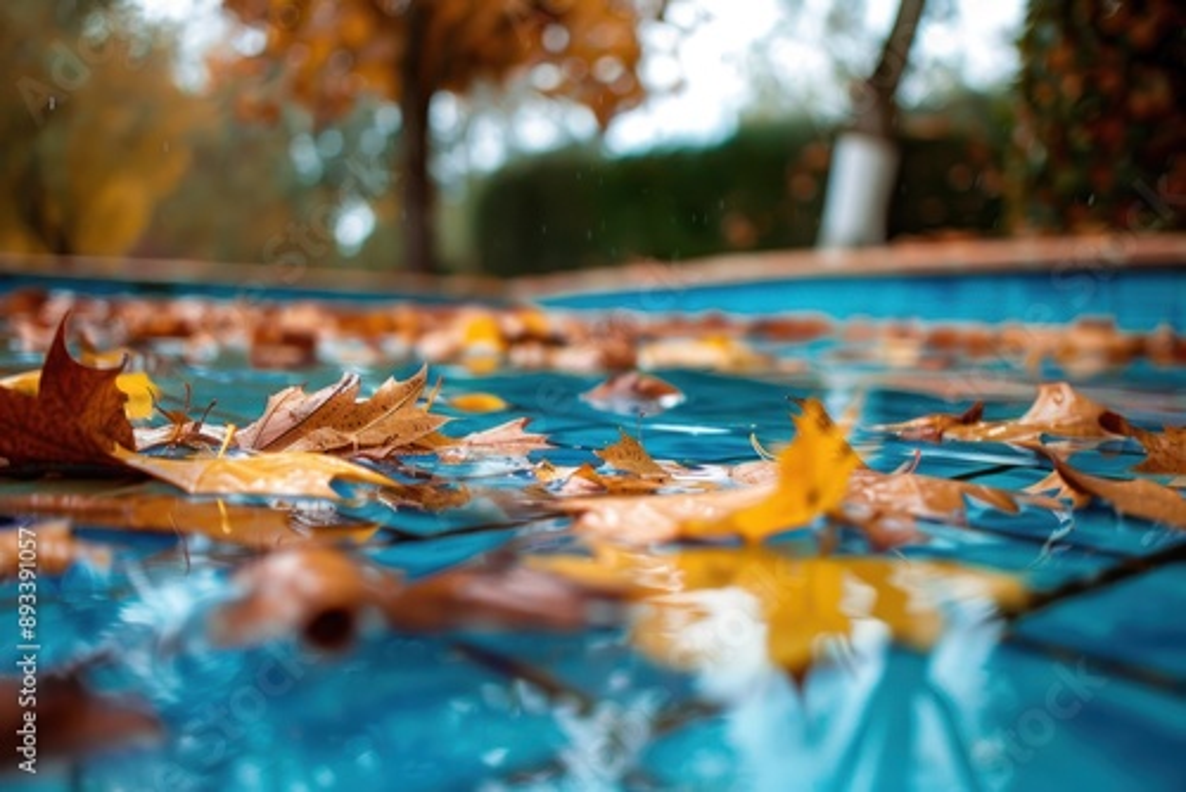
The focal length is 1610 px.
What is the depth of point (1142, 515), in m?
0.641
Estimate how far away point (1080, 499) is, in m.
0.652
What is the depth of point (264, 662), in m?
0.573
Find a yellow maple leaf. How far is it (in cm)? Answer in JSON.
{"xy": [795, 482], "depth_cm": 60.3}
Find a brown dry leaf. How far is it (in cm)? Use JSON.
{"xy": [254, 473], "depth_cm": 64.3}
